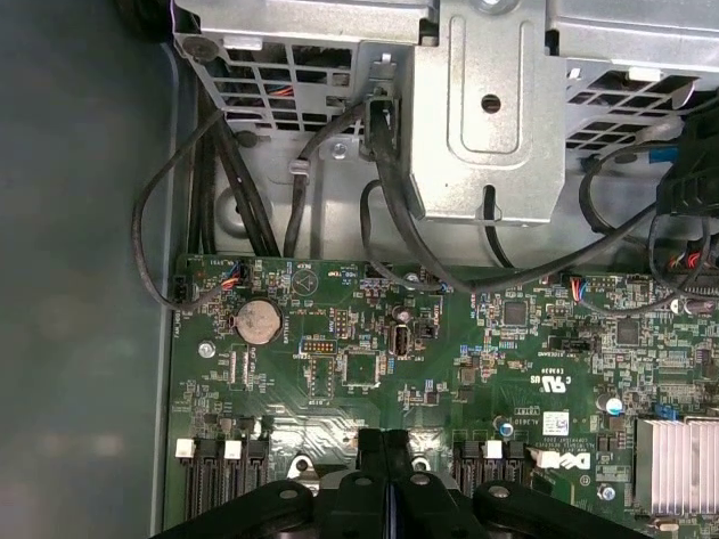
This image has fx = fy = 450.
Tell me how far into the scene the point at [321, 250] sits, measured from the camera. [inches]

9.1 inches or so.

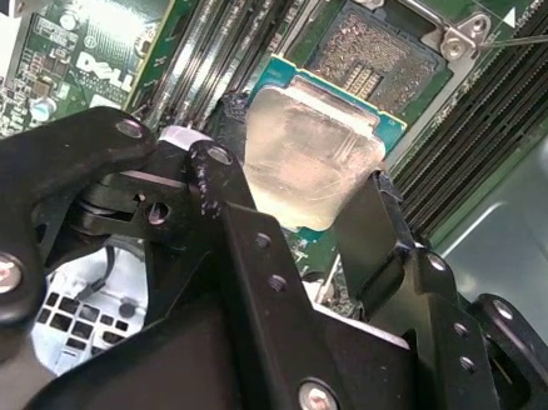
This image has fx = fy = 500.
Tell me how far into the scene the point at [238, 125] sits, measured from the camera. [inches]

5.2 inches or so.

